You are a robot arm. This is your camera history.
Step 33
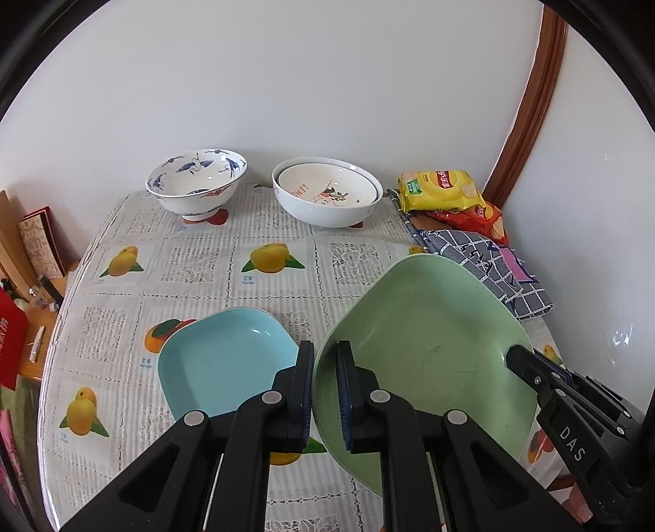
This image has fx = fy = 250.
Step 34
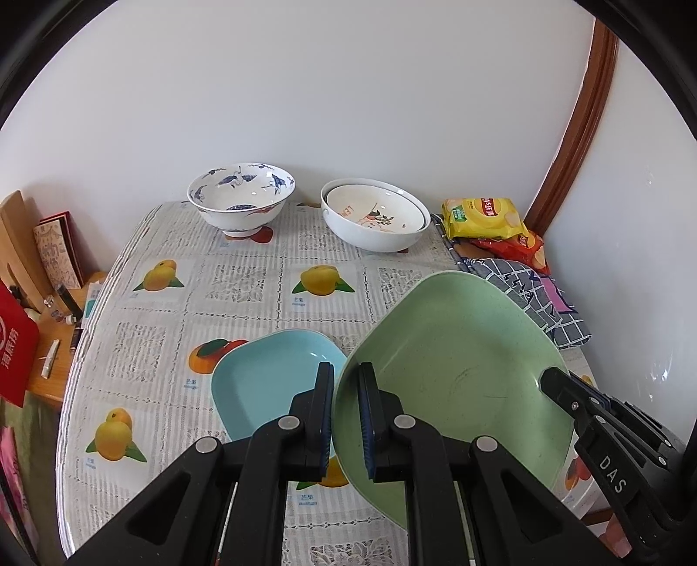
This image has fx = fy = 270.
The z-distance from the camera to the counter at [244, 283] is 35.4cm.
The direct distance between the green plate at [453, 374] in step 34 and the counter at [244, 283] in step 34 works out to 29.9cm.
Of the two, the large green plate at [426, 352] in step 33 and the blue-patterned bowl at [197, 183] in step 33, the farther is the blue-patterned bowl.
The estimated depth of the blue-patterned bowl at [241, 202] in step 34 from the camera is 45.1cm.
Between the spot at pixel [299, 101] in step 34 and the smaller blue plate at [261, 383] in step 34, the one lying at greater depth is the spot at pixel [299, 101] in step 34.
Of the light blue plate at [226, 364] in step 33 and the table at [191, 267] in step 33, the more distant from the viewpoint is the table.
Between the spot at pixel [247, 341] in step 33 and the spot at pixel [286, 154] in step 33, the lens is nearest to the spot at pixel [247, 341] in step 33.
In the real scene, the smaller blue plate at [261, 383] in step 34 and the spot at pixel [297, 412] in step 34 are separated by 19.8cm, point to point.
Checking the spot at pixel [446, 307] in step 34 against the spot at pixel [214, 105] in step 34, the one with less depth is the spot at pixel [446, 307] in step 34.
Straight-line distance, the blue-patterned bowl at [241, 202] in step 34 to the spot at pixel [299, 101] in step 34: 22.0cm.
